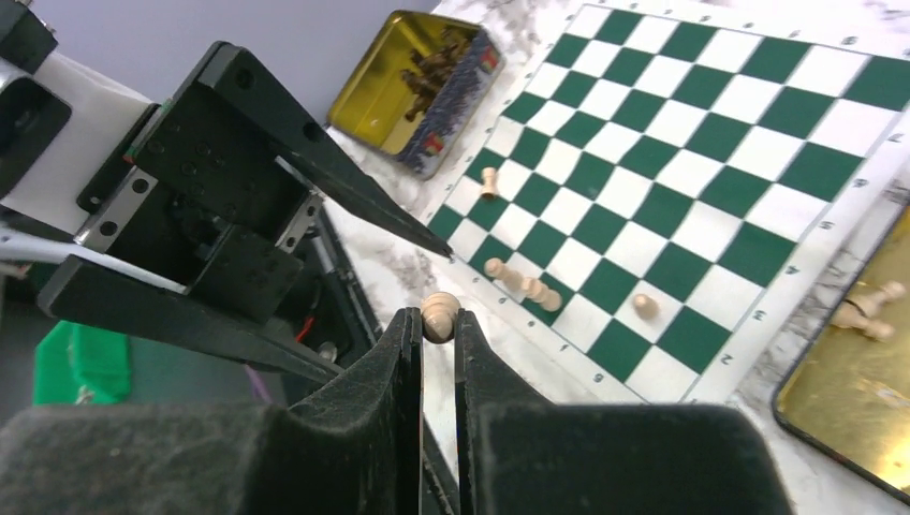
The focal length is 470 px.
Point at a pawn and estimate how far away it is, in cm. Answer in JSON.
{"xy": [440, 306], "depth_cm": 16.2}
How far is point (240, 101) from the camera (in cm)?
17.9
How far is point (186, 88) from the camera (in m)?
0.175
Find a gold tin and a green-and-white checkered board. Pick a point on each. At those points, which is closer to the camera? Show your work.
Gold tin: pixel (373, 101), depth: about 61.5 cm
Green-and-white checkered board: pixel (693, 147), depth: about 37.5 cm
Compare the depths: 37.5 < 61.5
Closer: green-and-white checkered board
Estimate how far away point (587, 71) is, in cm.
45.8
